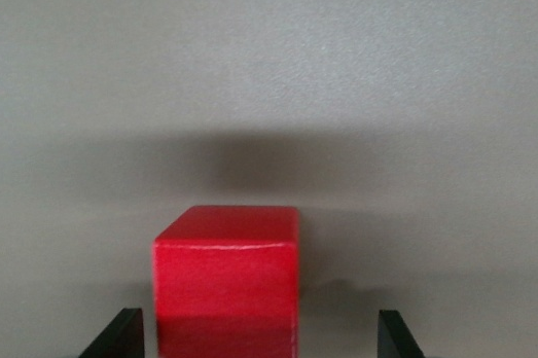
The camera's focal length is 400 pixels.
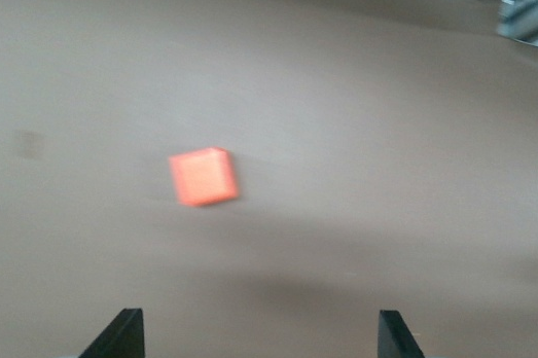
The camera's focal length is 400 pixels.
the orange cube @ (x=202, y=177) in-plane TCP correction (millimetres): left by 74 / up by 33
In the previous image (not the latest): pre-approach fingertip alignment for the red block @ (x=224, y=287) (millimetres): left by 10 / up by 25
